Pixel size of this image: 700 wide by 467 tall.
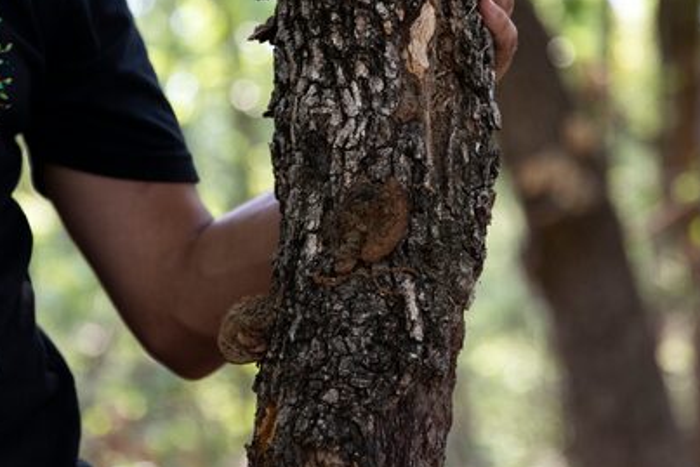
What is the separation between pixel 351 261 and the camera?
1.65 m

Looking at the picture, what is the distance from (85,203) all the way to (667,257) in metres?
10.4

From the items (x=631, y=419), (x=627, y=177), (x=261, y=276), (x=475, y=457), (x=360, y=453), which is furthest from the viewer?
(x=475, y=457)

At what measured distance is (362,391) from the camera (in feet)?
5.30

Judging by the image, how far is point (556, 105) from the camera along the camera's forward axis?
680 cm

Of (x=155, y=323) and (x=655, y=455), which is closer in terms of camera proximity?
(x=155, y=323)

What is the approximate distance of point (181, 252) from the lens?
210cm

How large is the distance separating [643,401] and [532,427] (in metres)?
16.1

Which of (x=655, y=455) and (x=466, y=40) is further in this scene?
(x=655, y=455)

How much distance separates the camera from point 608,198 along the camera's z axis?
6849 millimetres

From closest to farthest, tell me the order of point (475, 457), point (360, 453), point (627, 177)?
point (360, 453) → point (627, 177) → point (475, 457)

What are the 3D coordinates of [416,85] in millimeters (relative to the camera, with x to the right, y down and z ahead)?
(67, -150, 1674)

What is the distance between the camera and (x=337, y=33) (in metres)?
1.68

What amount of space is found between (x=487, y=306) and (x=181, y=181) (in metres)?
17.7

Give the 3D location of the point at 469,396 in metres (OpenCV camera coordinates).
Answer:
(1.50, 2.04, 20.61)

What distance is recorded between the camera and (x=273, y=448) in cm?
165

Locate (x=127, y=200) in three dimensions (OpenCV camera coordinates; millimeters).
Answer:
(-287, -43, 2134)

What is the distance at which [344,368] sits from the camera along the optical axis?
1622 mm

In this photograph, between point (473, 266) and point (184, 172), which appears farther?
point (184, 172)

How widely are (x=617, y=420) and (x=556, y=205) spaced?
94cm

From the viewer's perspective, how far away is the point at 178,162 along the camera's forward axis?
2.16 meters

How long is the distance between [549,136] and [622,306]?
77 centimetres

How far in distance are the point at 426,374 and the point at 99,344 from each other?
1021 cm
